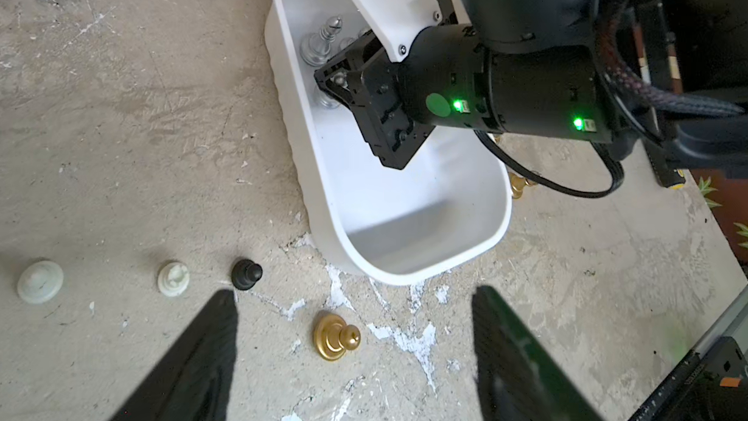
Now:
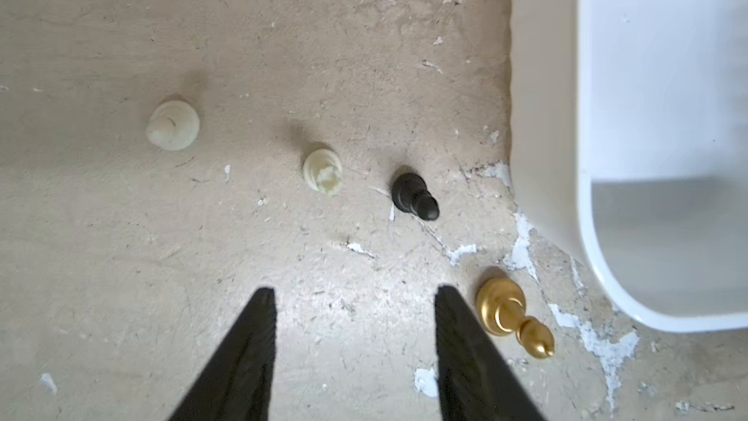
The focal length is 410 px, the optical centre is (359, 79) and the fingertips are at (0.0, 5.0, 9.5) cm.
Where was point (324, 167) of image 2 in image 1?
[172, 272]
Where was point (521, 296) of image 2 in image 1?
[342, 322]
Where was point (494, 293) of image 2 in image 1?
[322, 327]
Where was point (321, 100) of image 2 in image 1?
[164, 228]
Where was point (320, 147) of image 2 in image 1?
[169, 263]
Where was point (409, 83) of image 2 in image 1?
[229, 197]
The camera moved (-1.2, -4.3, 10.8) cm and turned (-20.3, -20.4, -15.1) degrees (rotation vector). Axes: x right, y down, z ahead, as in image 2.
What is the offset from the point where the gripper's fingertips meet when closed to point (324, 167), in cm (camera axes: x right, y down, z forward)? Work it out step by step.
Same point in image 1: (172, 272)
Lens distortion: small, but non-square pixels can throw off triangulation
Depth by eye ≈ 16.9 cm
Right of the camera ≈ -1.4 cm
Down from the camera ≈ 3.4 cm
From the fingertips = (right, down, depth) - fingertips = (-1.4, 3.4, 16.9) - (0.0, 5.0, 9.5) = (-1.4, -1.6, 7.4) cm
Between the fingers? no
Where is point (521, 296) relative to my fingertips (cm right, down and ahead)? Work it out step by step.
Same point in image 1: (342, 322)
Lens distortion: small
With the camera's turn undone = (342, 322) rotated by (20.3, 20.4, 15.1) degrees = (445, 165)
Parallax in y = 165 - 296 = -131 px
Pixels from centre = 165 - 79 = 86 px
Depth = (focal length × move down - pixels from centre × move ahead) / parallax = (410 × (-4.3) - 86 × 10.8) / (-131) = (-1763 - 928.8) / (-131) = -2691.8 / (-131) = 20.5 cm
Right of the camera ≈ 8.1 cm
Down from the camera ≈ 10.2 cm
From the fingertips = (right, down, depth) - fingertips = (8.1, 10.2, 20.5) - (0.0, 5.0, 9.5) = (8.1, 5.2, 11.0) cm
Between the fingers? no
